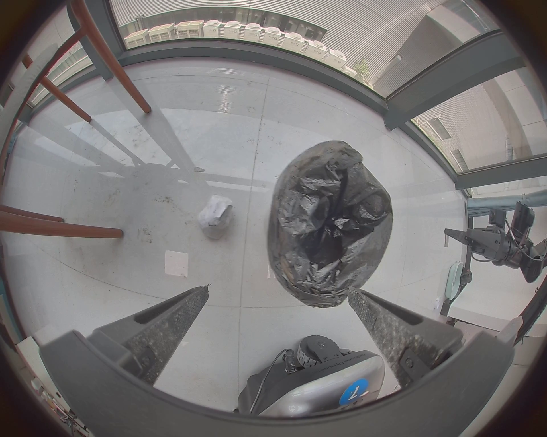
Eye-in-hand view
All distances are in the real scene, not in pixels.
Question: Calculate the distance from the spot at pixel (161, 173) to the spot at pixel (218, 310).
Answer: 443 millimeters

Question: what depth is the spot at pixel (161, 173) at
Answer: 362 millimeters

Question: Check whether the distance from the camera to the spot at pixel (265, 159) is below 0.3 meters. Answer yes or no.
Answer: no

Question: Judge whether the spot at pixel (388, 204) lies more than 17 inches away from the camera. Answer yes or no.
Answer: no

